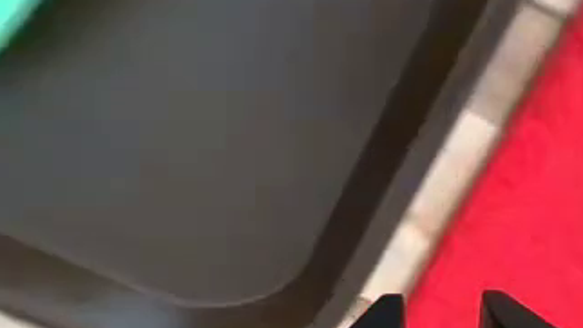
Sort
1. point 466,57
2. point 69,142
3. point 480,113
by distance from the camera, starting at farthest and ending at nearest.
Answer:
point 69,142 > point 480,113 > point 466,57

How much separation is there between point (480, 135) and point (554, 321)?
0.087m

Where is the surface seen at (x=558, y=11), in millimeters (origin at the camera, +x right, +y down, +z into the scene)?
(89, -51, 189)

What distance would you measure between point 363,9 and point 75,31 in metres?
0.101

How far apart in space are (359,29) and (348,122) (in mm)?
33

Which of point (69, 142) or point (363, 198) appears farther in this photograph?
point (69, 142)

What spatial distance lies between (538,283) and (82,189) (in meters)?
0.184

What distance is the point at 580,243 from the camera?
0.692ft

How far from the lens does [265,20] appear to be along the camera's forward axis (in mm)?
210

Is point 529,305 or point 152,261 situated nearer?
point 529,305

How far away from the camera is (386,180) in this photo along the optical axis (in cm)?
20.8

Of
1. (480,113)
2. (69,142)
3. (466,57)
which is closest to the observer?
(466,57)

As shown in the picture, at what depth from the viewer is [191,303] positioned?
255 millimetres

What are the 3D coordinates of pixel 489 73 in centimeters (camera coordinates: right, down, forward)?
(6.9, -3.2, 20.0)

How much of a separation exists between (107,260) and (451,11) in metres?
0.169

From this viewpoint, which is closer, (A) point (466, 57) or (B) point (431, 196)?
(A) point (466, 57)

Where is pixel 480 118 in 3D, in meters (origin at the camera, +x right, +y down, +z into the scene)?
(0.068, -0.016, 0.206)

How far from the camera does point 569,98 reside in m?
0.195

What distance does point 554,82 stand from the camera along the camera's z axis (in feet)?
0.637

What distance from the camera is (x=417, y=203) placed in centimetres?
21.7

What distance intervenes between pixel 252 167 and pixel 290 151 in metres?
0.016

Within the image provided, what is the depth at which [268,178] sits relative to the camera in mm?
230

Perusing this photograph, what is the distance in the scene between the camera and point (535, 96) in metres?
0.198
